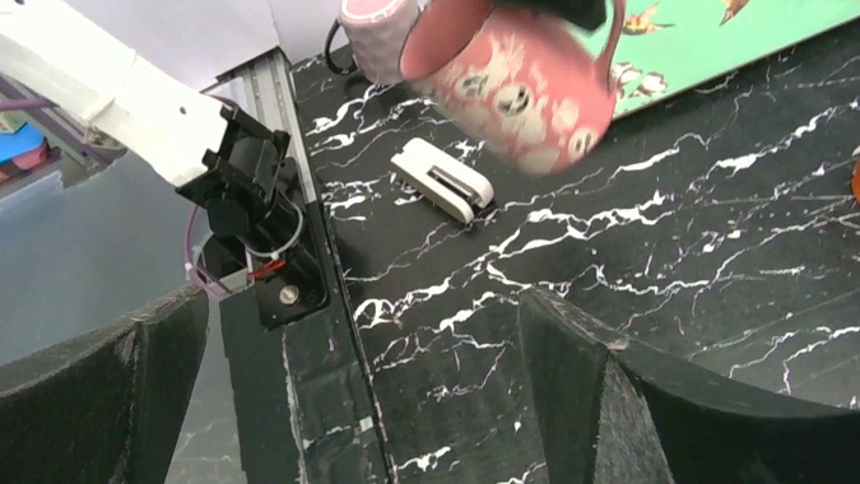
[request] If I draw an arrow from the gripper to the mug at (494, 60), does it point right or left?
[reply] right
[request] Suppose the lens is sharp at the distance of the mug. Is the white clip blurry from being behind the focus or in front of the focus?
[reply] behind the focus
[request] Would the white clip take up less of the picture if it were relocated to the mug's position?
[reply] no
[request] If fog creeps into the image from the top edge, which of the mug or the white clip is swallowed first?
[reply] the mug
